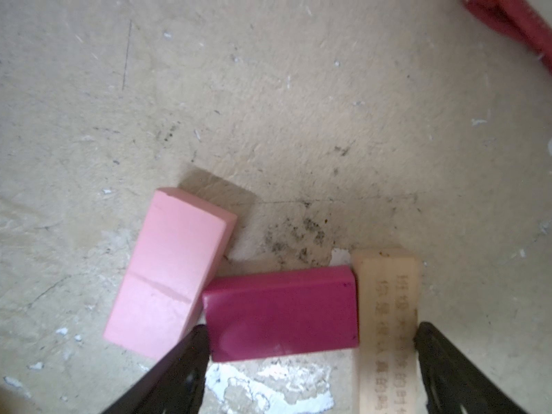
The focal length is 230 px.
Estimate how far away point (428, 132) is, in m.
0.103
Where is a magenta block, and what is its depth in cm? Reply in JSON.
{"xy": [281, 311], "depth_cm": 9.3}
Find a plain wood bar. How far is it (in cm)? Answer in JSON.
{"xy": [388, 308], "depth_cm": 9.5}
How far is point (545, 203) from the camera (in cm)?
10.8
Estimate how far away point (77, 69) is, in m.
0.094
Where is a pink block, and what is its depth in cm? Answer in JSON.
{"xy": [170, 268], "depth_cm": 8.9}
